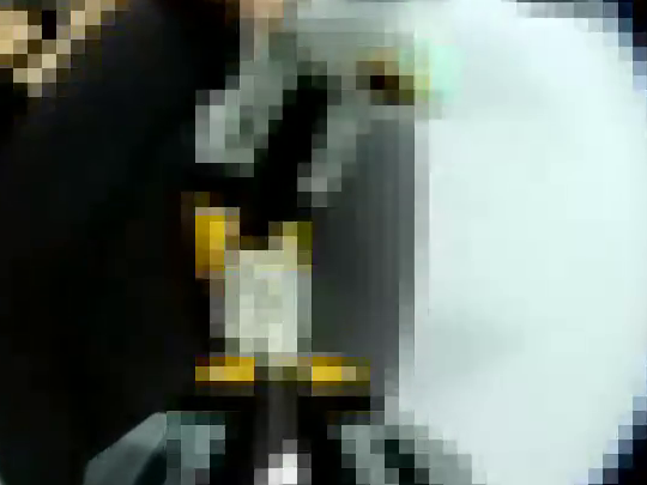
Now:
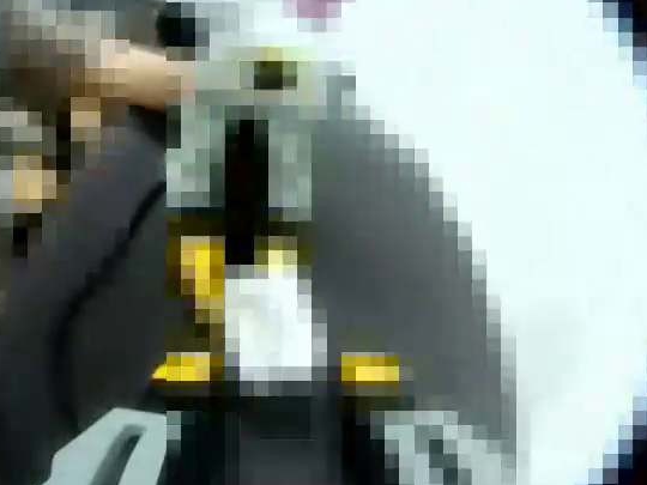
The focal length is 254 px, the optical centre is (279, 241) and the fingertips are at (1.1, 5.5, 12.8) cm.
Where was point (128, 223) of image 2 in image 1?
[130, 157]
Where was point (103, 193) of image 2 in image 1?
[102, 105]
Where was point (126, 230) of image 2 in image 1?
[127, 167]
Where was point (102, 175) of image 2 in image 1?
[99, 66]
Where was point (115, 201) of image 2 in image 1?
[116, 121]
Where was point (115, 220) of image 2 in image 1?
[116, 152]
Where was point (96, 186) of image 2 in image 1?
[93, 81]
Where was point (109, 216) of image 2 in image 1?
[107, 142]
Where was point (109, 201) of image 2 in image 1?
[112, 118]
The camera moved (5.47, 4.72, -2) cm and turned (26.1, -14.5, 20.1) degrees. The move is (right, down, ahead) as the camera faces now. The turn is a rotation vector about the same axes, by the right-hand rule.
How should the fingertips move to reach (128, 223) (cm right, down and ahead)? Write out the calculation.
In image 1: (130, 157)
Lens distortion: large, but it has little effect on this depth
Corrected for the turn = (130, 157) rotated by (-26.1, 14.5, -20.1) degrees = (209, 316)
Disparity in y = 316 - 223 = 93 px
Pixels from centre = 316 - 241 = 75 px
Depth = (focal length * move down - pixels from centre * move ahead) / disparity = (254 * 4.72 - 75 * (-2)) / 93 = (1198.88 - (-150)) / 93 = 1348.88 / 93 = 14.5 cm
Right of the camera ≈ -9.9 cm
Down from the camera ≈ -1.2 cm
Offset = (right, down, depth) - fingertips = (-9.9, -1.2, 14.5) - (1.1, 5.5, 12.8) = (-11.0, -6.7, 1.7) cm
Would the fingertips close on that exact spot? no
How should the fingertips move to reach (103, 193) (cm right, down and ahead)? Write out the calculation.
In image 1: (102, 105)
Lens distortion: large, but it has little effect on this depth
Corrected for the turn = (102, 105) rotated by (-26.1, 14.5, -20.1) degrees = (183, 282)
Disparity in y = 282 - 193 = 89 px
Pixels from centre = 282 - 241 = 41 px
Depth = (focal length * move down - pixels from centre * move ahead) / disparity = (254 * 4.72 - 41 * (-2)) / 89 = (1198.88 - (-82)) / 89 = 1280.88 / 89 = 14.4 cm
Right of the camera ≈ -12.3 cm
Down from the camera ≈ -3.4 cm
Offset = (right, down, depth) - fingertips = (-12.3, -3.4, 14.4) - (1.1, 5.5, 12.8) = (-13.4, -8.9, 1.6) cm
Would the fingertips close on that exact spot? no
